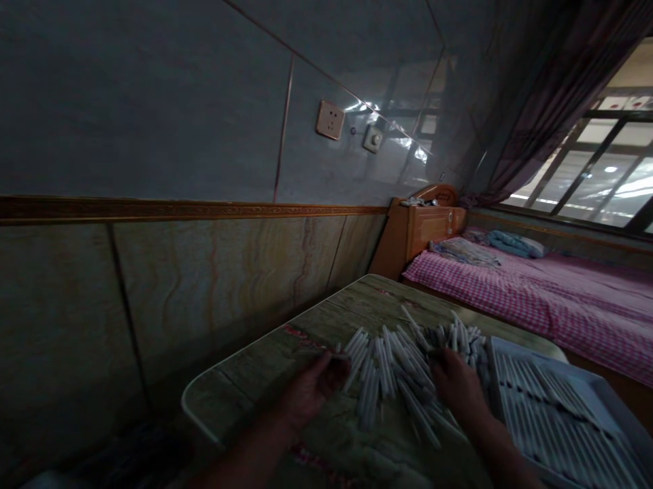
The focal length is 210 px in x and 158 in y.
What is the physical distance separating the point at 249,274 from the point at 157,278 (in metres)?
0.20

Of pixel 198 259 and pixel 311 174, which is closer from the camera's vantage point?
pixel 198 259

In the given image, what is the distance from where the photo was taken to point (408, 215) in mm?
977

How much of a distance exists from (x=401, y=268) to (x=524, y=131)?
2225 mm

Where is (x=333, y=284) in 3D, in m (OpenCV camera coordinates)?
(0.038, 0.248, 1.022)

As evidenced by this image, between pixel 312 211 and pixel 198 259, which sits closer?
pixel 198 259

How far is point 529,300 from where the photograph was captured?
28.73 inches

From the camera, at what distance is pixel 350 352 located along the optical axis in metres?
0.47

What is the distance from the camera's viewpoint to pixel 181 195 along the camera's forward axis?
45.3cm

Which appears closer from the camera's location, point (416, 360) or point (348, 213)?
point (416, 360)

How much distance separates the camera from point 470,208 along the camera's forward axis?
2.12 metres

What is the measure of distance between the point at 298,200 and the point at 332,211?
156mm

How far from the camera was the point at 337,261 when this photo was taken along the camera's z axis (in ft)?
3.15

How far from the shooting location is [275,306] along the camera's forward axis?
825 millimetres

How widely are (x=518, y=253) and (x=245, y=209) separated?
209.7cm

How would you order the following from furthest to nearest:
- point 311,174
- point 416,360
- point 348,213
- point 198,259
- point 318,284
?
point 318,284, point 348,213, point 311,174, point 198,259, point 416,360

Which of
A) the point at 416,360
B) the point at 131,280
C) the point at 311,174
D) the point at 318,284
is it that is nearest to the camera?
the point at 416,360

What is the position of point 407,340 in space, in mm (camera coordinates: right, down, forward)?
(199, 315, 505)

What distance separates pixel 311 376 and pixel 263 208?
1.556 ft

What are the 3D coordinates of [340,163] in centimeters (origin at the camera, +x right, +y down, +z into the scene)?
(4.7, -33.9, 66.9)

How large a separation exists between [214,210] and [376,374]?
553mm

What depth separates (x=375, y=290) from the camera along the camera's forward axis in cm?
75.1

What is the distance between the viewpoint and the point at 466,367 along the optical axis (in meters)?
0.32
